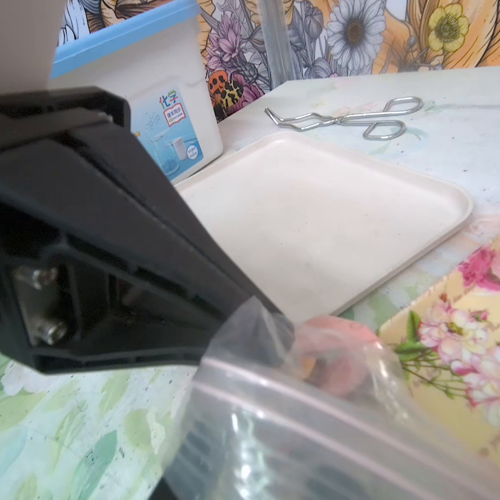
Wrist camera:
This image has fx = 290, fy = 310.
Sweeping sideways from the photo's centre, which direction gets you to the tray @ (488, 337) before you hit the edge, right or left?
right

Is the claim 'the tray @ (488, 337) is not on the left side of the photo' correct?
yes

